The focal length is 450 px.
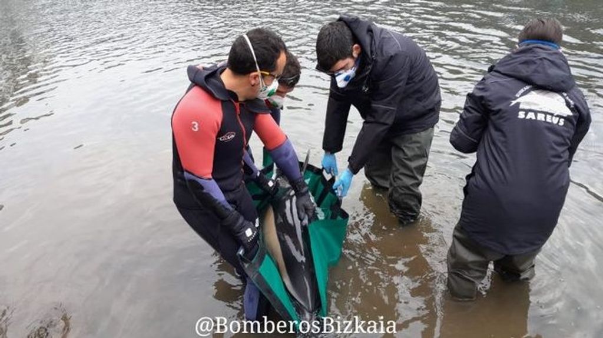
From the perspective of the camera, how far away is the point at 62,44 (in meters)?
13.0

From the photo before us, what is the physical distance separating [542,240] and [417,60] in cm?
178

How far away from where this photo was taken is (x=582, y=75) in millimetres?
8047

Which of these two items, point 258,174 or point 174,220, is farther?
point 174,220

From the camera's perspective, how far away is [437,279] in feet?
13.0

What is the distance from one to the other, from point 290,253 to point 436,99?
2.03 m

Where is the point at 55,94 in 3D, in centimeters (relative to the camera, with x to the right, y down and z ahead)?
(-494, -149, 902)

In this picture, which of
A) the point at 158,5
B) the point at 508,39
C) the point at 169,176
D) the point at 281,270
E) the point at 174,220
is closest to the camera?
the point at 281,270

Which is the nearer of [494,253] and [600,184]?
[494,253]

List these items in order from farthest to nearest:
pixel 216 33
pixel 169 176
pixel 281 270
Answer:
pixel 216 33 → pixel 169 176 → pixel 281 270

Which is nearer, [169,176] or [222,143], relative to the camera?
[222,143]

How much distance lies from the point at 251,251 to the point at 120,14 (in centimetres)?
1635

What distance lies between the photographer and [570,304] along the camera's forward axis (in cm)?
361

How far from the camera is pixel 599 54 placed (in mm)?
9031

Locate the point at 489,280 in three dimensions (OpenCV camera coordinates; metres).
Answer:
(1.60, 0.96, 3.85)

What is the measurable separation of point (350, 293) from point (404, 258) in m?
0.70

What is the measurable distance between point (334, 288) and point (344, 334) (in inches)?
20.4

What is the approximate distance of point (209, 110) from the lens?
2676mm

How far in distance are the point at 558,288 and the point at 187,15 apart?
1484 cm

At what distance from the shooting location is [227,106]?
109 inches

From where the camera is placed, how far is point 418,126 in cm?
415

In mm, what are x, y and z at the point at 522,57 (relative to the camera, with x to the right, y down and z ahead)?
(1426, -721, 2902)

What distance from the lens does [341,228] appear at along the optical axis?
3818mm
